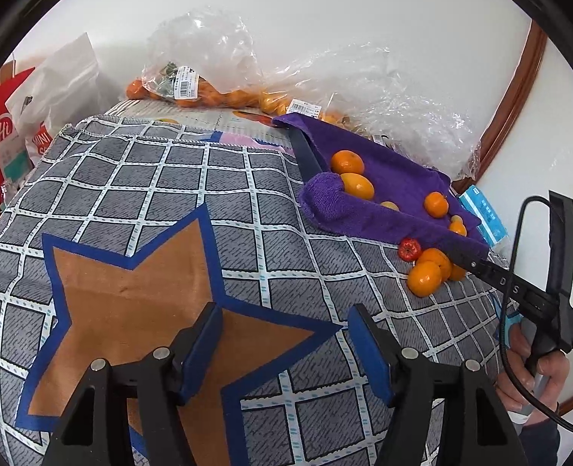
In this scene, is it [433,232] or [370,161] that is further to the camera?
[370,161]

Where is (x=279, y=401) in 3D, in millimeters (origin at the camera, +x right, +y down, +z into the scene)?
(-3, 78, 88)

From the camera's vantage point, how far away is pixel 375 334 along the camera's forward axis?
83mm

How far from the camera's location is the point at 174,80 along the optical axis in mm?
252

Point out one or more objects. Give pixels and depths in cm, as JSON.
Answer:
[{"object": "purple-lined tray", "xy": [396, 181], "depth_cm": 35.2}, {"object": "checked cloth", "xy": [168, 196], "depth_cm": 16.1}]

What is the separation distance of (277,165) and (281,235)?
97 mm

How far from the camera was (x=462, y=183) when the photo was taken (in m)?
0.633

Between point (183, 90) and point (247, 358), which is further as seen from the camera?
point (183, 90)

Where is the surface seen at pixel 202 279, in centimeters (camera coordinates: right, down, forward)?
(-4.7, 2.6, 12.3)

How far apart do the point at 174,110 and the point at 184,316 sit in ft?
0.981

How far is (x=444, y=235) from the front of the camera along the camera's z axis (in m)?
0.224

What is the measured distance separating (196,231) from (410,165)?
1.327 ft

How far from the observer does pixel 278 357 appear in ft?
0.348

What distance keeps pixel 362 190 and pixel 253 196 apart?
109mm

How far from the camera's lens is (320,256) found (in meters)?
0.176

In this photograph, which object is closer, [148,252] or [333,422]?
[333,422]

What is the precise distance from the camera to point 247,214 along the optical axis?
6.62 inches

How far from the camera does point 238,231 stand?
15.5cm
